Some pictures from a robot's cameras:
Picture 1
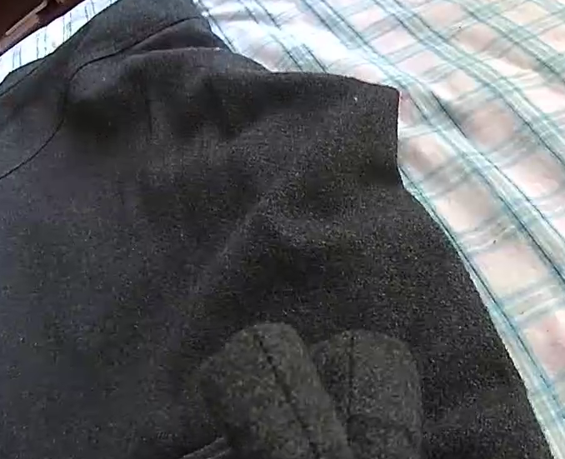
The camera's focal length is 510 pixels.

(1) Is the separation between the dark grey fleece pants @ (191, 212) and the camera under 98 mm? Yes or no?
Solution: No.
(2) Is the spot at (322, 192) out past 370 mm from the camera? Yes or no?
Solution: No.
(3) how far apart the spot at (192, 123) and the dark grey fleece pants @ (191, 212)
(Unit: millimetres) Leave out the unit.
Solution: 57
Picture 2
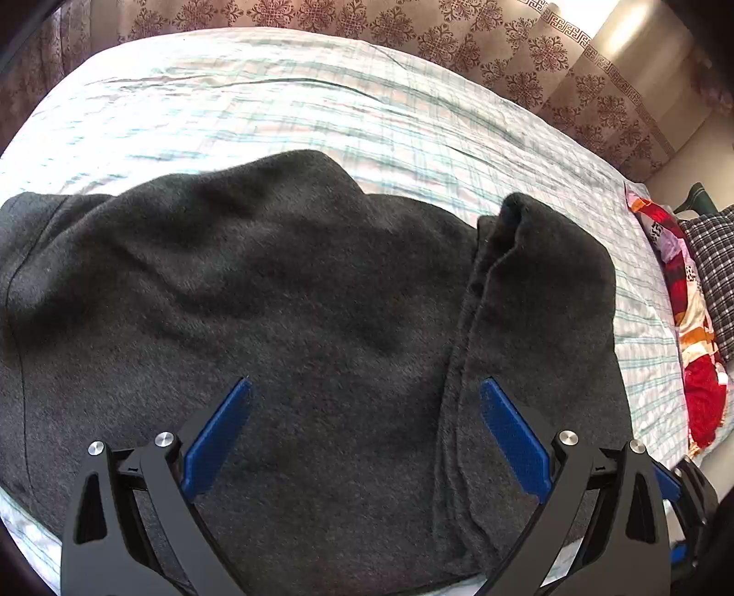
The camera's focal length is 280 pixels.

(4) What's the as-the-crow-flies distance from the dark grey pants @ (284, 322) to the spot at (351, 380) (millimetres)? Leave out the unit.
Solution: 44
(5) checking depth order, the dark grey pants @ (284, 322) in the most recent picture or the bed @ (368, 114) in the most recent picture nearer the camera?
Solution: dark grey pants
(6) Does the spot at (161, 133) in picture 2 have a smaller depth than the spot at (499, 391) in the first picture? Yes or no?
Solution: No.
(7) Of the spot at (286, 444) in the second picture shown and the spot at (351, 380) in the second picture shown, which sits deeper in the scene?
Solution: spot at (351, 380) in the second picture shown
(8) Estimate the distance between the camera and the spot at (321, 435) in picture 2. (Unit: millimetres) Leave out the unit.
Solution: 123
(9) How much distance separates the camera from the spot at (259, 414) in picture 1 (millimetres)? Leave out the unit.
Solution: 91
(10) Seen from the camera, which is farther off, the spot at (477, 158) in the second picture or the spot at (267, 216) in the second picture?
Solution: spot at (477, 158) in the second picture
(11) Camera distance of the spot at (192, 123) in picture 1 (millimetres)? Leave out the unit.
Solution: 258
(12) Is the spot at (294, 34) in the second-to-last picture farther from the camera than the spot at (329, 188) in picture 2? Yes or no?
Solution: Yes.
